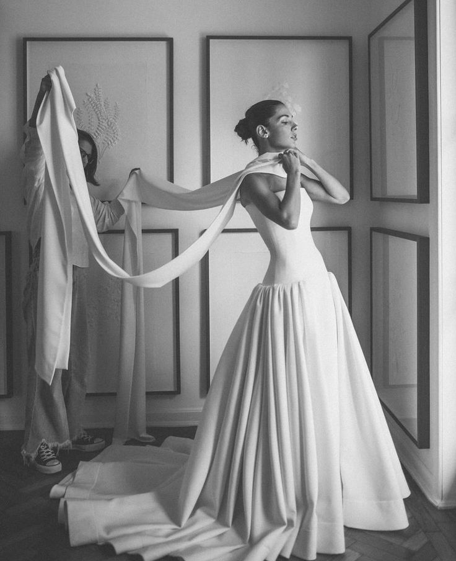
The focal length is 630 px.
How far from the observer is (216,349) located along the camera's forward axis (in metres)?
3.64

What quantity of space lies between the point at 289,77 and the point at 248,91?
0.24 metres

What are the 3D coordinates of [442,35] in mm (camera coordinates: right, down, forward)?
(840, -959, 2469)

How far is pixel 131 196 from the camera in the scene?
10.8ft

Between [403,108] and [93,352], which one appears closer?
[403,108]

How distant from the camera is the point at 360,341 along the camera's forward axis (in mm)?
3629

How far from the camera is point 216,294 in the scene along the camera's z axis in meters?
3.61

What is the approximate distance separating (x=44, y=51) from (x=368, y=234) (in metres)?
2.06

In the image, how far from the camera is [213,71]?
11.4 ft

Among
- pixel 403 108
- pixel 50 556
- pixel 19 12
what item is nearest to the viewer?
pixel 50 556

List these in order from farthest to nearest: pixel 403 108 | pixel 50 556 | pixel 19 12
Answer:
1. pixel 19 12
2. pixel 403 108
3. pixel 50 556

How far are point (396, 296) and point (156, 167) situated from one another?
1.48 meters

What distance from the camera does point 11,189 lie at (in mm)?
3525

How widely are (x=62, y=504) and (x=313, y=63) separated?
257cm

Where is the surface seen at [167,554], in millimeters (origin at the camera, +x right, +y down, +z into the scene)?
(-216, 977, 2254)

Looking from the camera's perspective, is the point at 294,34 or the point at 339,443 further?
the point at 294,34

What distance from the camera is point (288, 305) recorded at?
8.00 feet

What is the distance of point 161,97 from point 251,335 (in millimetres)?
1665

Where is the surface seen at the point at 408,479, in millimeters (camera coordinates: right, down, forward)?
(830, 913, 2900)

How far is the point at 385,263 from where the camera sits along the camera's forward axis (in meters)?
3.26

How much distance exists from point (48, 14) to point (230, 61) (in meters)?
1.03

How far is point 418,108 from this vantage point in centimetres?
258

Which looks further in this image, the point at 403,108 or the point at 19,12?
the point at 19,12
